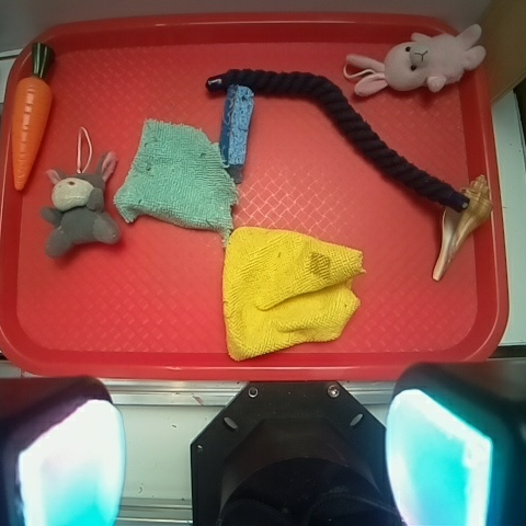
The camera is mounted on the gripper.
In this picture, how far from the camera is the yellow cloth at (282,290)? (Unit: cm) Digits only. 26.9
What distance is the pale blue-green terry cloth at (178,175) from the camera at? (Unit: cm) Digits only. 29.0
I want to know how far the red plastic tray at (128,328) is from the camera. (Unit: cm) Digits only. 29.2
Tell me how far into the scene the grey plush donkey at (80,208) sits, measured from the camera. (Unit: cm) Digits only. 28.3
